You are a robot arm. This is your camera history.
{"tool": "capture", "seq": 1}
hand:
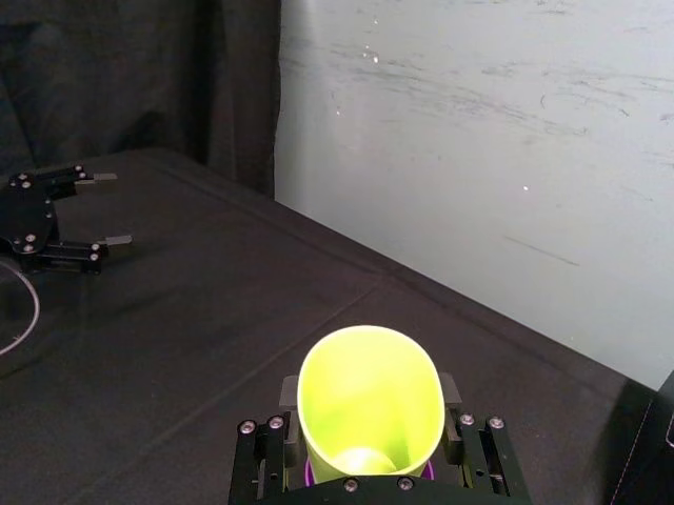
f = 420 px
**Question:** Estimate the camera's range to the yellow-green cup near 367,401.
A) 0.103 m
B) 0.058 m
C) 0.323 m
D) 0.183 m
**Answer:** D

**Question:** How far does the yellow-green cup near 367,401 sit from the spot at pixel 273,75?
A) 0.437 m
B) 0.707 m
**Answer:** B

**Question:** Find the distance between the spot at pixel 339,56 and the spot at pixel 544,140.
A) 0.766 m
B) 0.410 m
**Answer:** B

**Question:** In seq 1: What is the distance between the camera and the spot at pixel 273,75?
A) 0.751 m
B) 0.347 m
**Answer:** A

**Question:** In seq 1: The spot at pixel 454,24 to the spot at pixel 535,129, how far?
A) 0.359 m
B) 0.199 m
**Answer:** B

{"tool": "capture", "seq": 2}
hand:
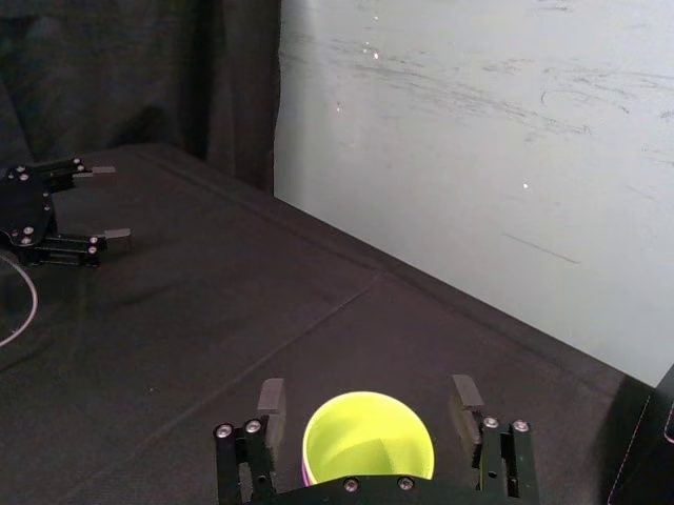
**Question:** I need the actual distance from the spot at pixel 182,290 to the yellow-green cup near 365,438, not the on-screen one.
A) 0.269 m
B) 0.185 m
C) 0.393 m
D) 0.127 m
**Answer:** A

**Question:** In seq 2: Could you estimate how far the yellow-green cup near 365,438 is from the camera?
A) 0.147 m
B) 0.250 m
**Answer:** B

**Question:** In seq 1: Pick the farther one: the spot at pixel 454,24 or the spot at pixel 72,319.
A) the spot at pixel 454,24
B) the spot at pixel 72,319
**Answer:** A

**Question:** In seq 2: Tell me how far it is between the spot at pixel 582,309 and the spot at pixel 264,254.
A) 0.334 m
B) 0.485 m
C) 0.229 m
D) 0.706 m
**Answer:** B

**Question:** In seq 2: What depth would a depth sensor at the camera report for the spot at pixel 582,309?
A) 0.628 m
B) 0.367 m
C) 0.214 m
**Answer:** A

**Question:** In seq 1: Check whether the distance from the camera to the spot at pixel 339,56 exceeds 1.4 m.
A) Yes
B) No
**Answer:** B

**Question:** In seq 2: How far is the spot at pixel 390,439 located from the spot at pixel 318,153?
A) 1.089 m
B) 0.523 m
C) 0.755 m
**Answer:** C

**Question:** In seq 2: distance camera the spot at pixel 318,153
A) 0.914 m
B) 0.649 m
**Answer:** A

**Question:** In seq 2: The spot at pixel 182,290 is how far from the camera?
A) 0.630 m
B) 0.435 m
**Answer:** B

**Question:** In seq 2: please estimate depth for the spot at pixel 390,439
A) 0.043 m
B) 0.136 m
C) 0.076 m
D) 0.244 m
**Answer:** D

